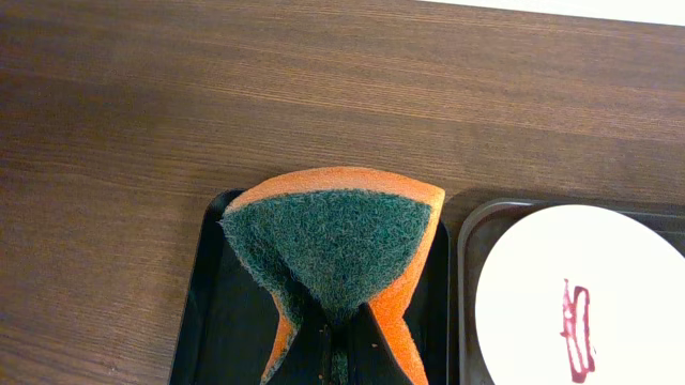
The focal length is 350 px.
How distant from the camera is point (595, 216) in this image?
29.0 cm

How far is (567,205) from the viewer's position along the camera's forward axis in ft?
0.949

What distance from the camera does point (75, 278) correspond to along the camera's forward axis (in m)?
0.293

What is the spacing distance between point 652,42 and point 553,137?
0.172 meters

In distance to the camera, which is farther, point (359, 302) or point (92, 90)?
point (92, 90)

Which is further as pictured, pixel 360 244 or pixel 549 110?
pixel 549 110

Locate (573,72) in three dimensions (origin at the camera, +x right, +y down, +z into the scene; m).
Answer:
(0.239, -0.126, 0.359)

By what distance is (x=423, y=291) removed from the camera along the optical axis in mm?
287

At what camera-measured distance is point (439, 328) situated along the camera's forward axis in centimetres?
27.7

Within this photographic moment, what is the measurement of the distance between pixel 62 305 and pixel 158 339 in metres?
0.089

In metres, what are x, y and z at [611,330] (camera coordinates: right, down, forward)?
(0.216, 0.111, 0.277)

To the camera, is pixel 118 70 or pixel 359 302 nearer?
pixel 359 302

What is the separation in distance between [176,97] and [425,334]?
32.2 cm

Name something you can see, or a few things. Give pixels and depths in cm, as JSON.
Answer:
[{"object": "black side tray", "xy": [219, 322], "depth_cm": 28.1}]

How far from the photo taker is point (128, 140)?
0.333 metres

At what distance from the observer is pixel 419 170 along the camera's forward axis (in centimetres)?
32.5

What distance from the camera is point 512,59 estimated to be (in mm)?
363

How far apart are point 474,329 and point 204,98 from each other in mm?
327
